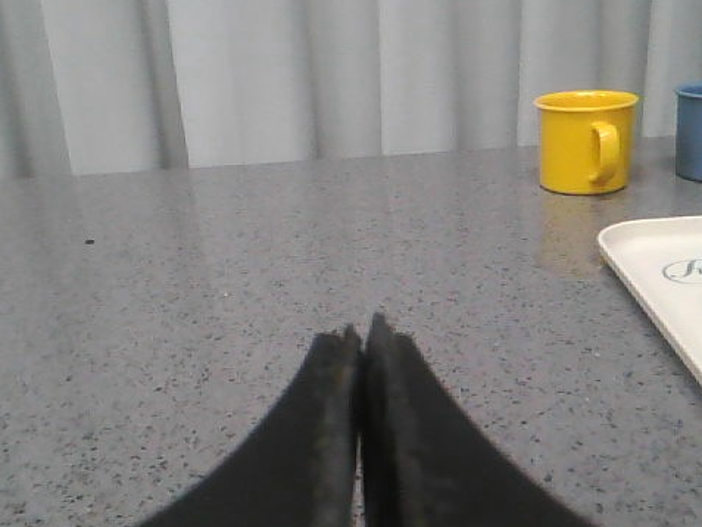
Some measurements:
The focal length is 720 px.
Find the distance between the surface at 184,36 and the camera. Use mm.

679

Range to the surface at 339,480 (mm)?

77

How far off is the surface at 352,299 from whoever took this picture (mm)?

406

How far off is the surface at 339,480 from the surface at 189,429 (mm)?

240

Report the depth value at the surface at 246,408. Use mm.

313

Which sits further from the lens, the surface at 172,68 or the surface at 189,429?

surface at 172,68

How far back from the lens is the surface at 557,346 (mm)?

337

